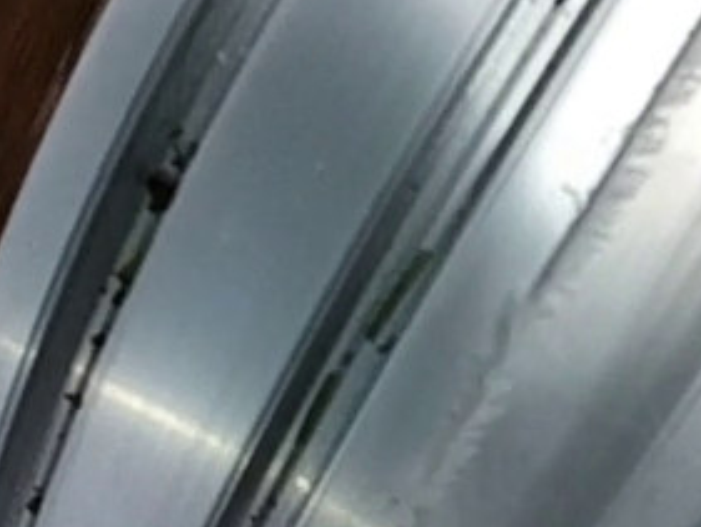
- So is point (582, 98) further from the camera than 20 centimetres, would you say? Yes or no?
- no
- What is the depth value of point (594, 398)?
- Depth: 8.6 centimetres.
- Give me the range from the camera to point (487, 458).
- That's 9.0 centimetres.
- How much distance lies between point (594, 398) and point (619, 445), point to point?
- Looks like 0.6 centimetres.
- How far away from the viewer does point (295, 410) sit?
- It's about 9.3 centimetres away.
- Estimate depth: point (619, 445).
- Roughly 8.6 centimetres.
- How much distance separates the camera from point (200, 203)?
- The camera is 9.3 centimetres from point (200, 203).
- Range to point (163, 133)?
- Around 9.3 centimetres.
